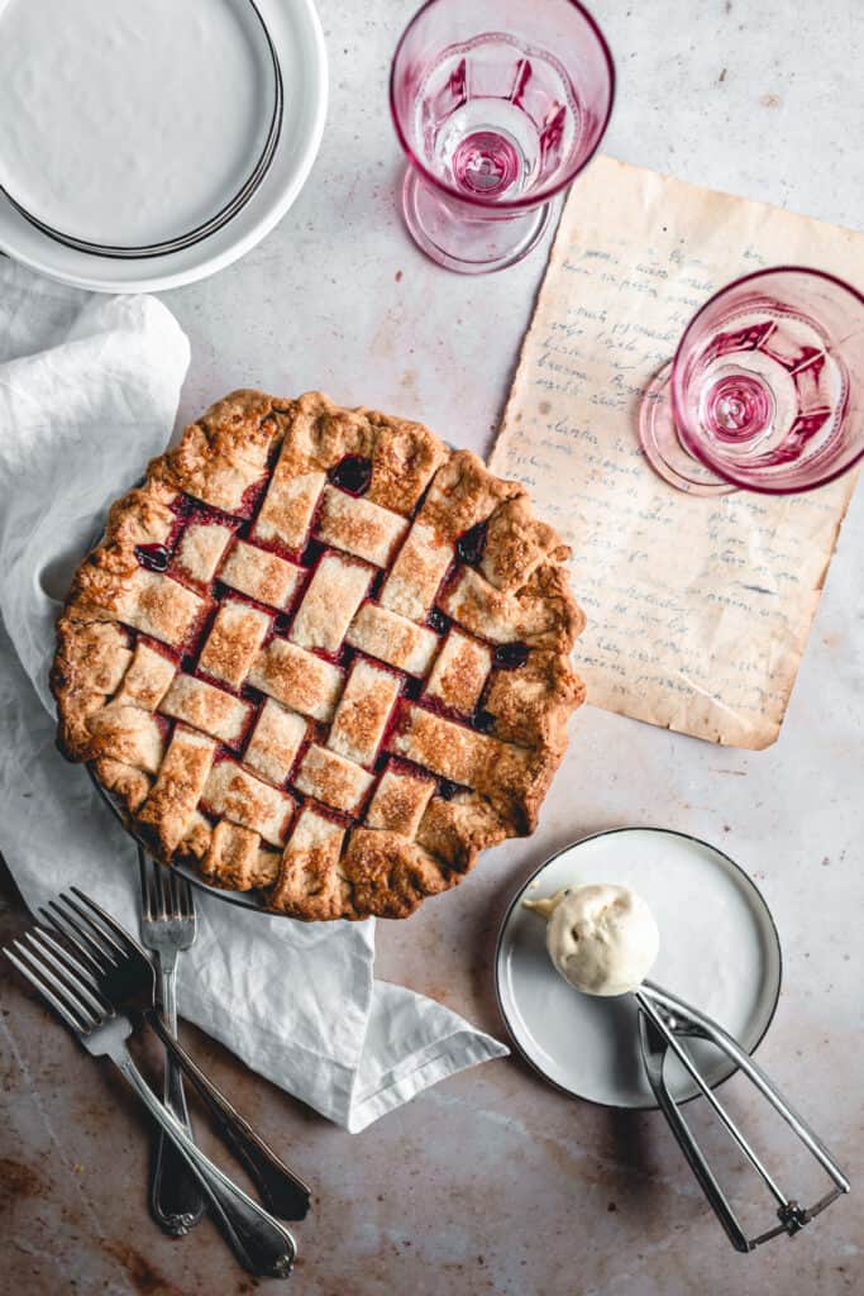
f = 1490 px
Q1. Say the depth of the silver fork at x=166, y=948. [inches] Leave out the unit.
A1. 29.7

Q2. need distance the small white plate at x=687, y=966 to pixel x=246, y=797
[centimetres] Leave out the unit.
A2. 25.8

